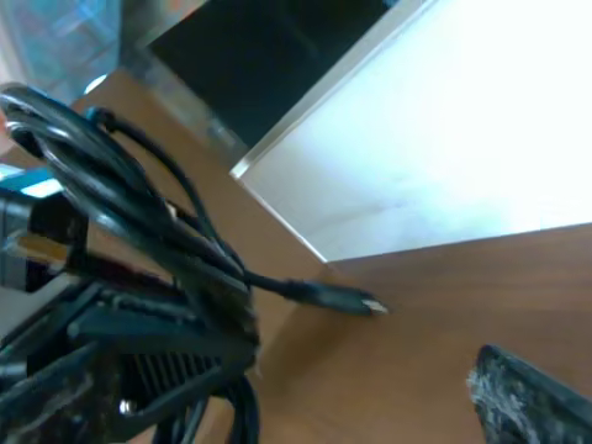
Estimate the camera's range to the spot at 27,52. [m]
1.727 m.

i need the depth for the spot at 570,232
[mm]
555 mm.

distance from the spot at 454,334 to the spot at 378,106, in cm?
36.4 cm.

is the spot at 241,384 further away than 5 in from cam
Yes.

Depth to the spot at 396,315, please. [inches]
28.9 in.

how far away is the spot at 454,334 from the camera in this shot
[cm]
58.8 cm.

